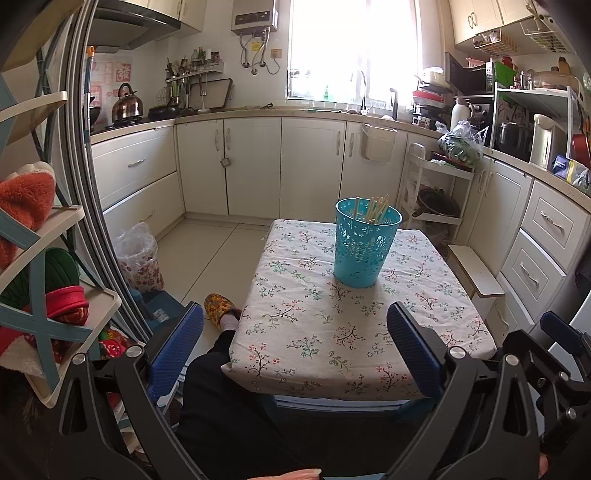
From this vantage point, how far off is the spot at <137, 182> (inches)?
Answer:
40.9
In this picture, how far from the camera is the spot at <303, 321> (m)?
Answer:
0.378
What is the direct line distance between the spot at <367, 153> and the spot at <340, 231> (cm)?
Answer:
86.5
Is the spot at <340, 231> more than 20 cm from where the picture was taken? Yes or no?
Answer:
Yes
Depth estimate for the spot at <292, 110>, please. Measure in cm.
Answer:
113.8
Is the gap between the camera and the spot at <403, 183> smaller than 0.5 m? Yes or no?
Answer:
No
